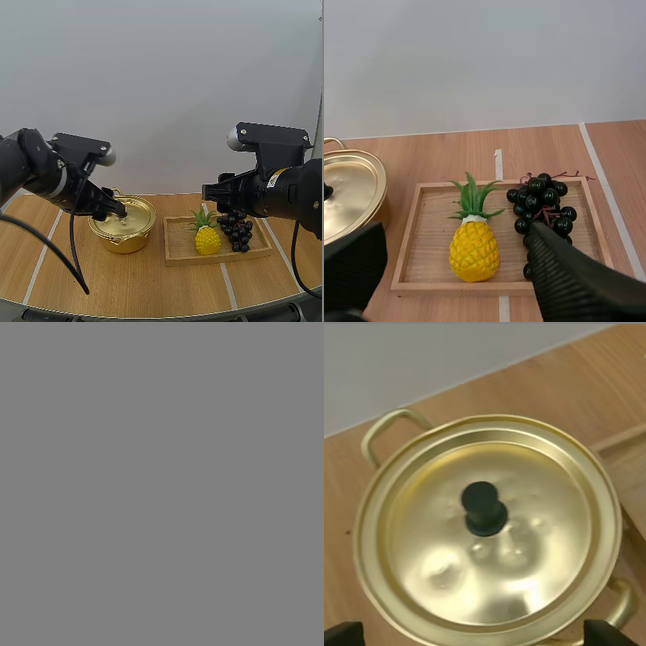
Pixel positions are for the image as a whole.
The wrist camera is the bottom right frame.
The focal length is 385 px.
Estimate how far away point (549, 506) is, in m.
0.246
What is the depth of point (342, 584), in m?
0.315
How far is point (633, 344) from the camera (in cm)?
40.1
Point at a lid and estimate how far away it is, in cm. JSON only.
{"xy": [488, 536], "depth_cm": 23.5}
